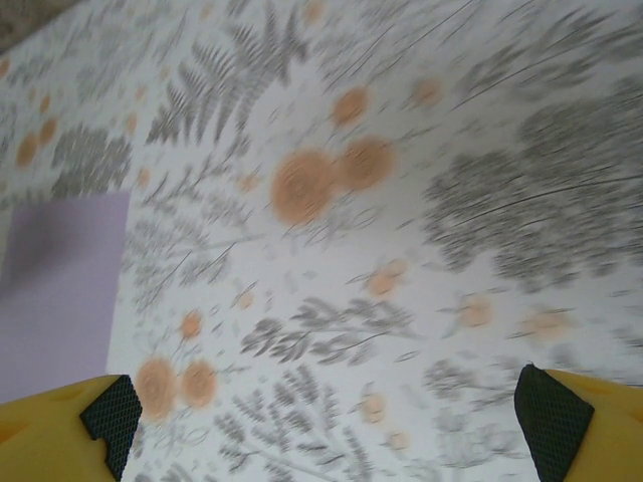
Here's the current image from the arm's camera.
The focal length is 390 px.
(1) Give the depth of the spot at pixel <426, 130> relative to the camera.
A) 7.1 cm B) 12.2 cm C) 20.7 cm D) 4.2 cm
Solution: C
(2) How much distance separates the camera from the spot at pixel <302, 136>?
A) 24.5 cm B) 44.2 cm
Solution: A
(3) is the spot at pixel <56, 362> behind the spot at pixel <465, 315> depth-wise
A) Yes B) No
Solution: A
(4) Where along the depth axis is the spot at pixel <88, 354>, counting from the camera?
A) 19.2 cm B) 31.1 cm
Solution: B
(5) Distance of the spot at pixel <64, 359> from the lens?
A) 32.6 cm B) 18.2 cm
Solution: A
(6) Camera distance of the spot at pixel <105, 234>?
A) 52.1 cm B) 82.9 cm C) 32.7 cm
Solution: C
